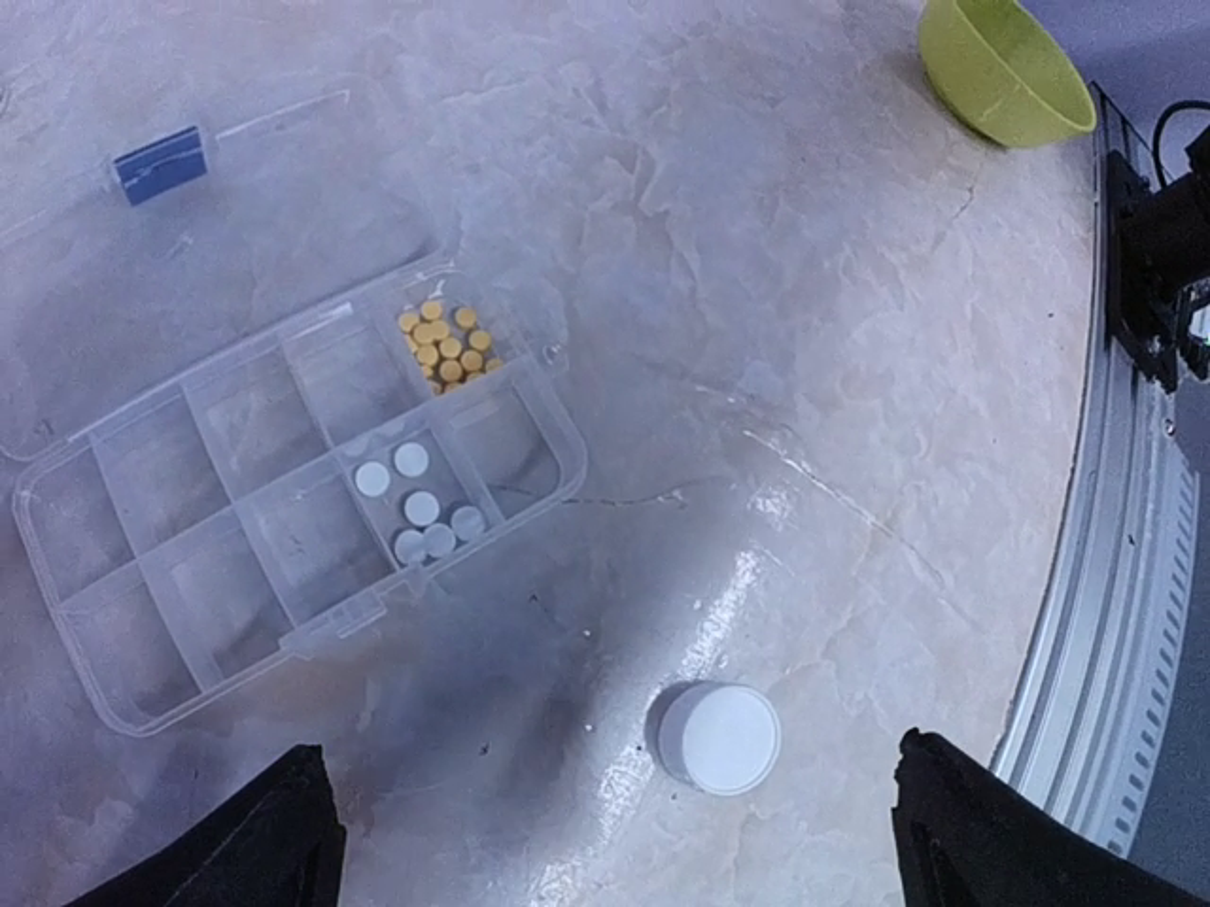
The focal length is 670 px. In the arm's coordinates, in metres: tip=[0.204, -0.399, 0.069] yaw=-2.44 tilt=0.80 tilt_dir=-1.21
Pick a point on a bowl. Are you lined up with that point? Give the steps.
Bowl: at (997, 70)
Where the gripper would land if lowered vertically: (531, 736)
Offset right in the image ≈ 0.197 m
Offset up in the image ≈ 0.253 m
Image right, in the arm's axes = (cos(yaw), sin(yaw)) = (cos(-2.44), sin(-2.44)) = (-0.764, -0.645)
Image up, in the arm's axes = (-sin(yaw), cos(yaw)) = (0.645, -0.764)
Move = offset right * image right + offset up * image up = 0.197 * (-0.764, -0.645) + 0.253 * (0.645, -0.764) = (0.013, -0.320) m
Target = tip + move = (0.204, -0.399) + (0.013, -0.320) = (0.217, -0.719) m
Length of the move = sqrt(0.013^2 + (-0.320)^2) = 0.320 m
Lined up (within 0.02 m)? 0.320 >= 0.02, so no
